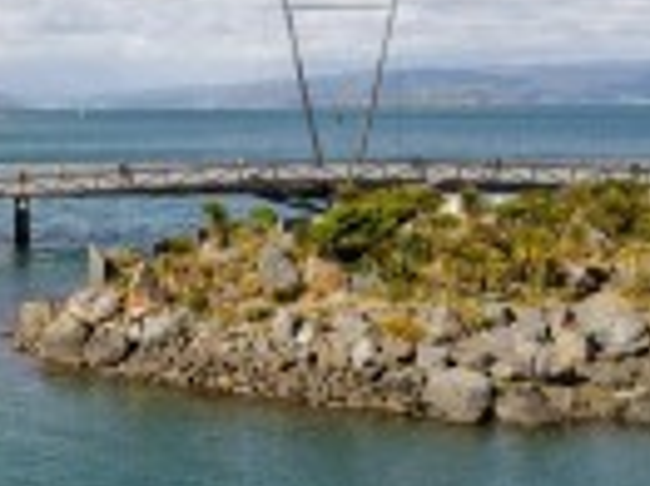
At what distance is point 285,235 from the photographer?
62.0m

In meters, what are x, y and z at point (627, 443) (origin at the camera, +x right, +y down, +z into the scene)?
(7.53, 4.98, 43.62)

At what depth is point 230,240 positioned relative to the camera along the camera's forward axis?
6305cm

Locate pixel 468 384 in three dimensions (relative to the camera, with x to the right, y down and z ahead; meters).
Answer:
(3.84, 3.73, 46.84)

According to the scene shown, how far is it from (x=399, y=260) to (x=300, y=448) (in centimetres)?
1370

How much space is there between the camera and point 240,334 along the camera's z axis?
5367 centimetres

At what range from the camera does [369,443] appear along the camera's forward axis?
147 ft

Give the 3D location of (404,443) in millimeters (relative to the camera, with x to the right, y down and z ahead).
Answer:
(2049, 5028, 44737)

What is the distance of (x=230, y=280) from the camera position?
2304 inches

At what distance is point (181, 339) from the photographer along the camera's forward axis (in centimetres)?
5524

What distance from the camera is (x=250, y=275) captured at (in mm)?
58213

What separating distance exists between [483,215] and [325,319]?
43.4 feet

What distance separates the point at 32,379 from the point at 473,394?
15.6 meters

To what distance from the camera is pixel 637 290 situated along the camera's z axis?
54460 mm

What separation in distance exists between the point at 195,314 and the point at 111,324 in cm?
306

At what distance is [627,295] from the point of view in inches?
2118

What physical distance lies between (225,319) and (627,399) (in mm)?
14009

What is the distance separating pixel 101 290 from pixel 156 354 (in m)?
6.69
